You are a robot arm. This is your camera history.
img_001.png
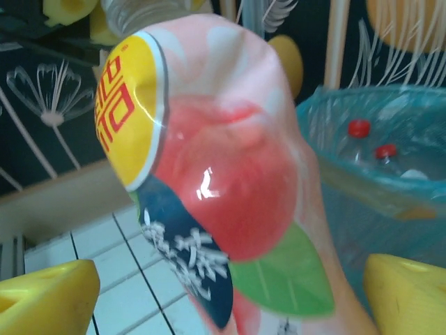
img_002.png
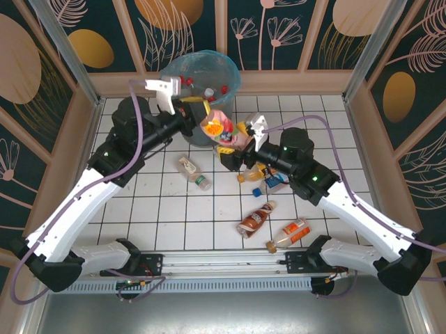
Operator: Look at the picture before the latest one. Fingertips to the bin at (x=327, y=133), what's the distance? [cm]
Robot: 38.9
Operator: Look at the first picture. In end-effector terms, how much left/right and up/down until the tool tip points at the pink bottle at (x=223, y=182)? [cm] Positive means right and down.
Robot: (-0.2, -4.0)
